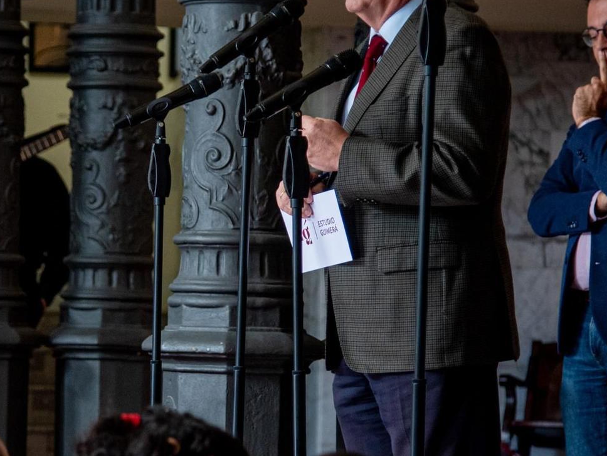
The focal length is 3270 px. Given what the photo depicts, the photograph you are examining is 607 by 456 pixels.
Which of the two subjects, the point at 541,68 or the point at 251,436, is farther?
the point at 541,68

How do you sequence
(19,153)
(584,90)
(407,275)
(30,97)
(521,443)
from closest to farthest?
(407,275), (584,90), (19,153), (521,443), (30,97)

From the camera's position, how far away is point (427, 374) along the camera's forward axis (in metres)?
6.58

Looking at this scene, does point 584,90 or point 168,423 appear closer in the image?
point 168,423

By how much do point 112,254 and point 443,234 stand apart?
19.5 feet

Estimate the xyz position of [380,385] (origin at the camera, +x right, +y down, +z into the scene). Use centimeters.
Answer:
(16, 32, 671)

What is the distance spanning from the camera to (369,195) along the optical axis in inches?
258

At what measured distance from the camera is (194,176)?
8644 millimetres

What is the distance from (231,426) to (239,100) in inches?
33.4

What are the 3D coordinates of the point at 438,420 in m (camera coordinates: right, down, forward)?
(0.27, 0.38, 6.57)

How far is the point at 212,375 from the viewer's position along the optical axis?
8.48 metres

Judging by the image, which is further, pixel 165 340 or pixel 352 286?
pixel 165 340

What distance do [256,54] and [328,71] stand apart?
1.97m

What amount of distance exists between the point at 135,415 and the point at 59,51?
15.9m

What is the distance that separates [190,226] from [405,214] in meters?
2.11

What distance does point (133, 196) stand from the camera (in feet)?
40.8

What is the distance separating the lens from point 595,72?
18.4m

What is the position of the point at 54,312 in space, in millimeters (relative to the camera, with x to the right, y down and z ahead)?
(-1452, 492, 19052)

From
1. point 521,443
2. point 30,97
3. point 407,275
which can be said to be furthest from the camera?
point 30,97

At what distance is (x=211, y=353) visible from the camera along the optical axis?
27.7 feet

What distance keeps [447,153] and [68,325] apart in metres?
6.24

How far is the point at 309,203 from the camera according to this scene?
6888 millimetres

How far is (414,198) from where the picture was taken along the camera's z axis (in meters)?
6.47
